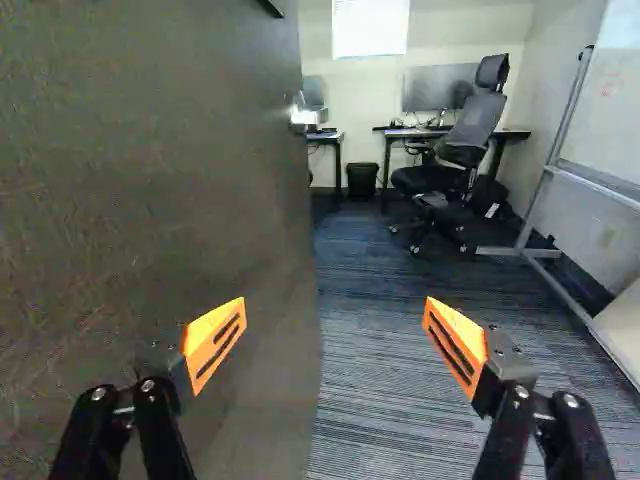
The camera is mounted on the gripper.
Compare the depth of point <321, 392> and point <71, 439>; which is closer to the camera?
Point <71, 439>
Between point <475, 111> and point <433, 84>, how much farther out is the latter (meters)?
Roughly 0.67 metres
What's the distance between point <71, 439> and point <433, 84> (meters)?
Roughly 2.97 metres
For this image, determine the depth of point <477, 47>. Answer in meters.
Roughly 2.11 metres
Give me the range from the camera to point <557, 415>. Answer in meters.
Roughly 0.09 metres
